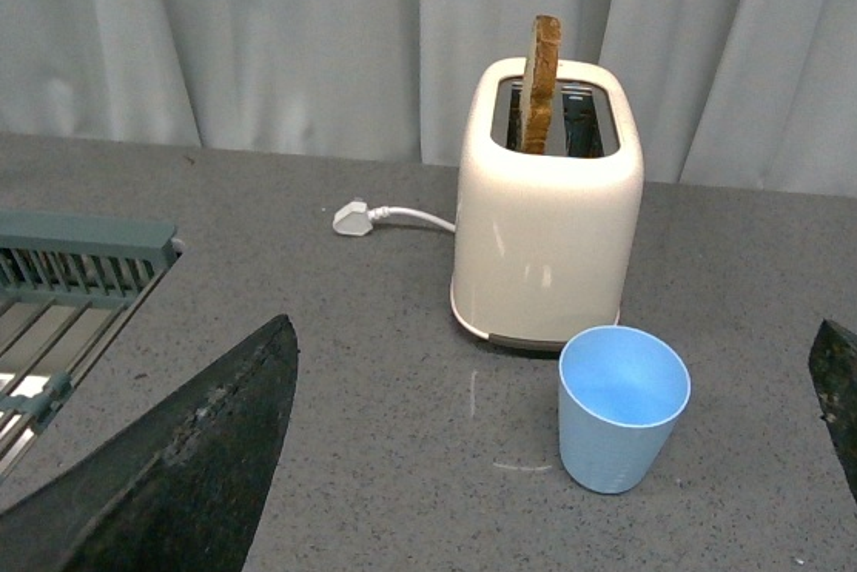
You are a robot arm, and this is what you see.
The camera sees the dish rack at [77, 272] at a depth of 59.9 centimetres.
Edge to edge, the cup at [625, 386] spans 7.3 centimetres.
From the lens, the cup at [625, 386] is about 40.7 centimetres away.
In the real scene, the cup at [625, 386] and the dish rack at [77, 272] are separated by 53.5 centimetres, point to point.
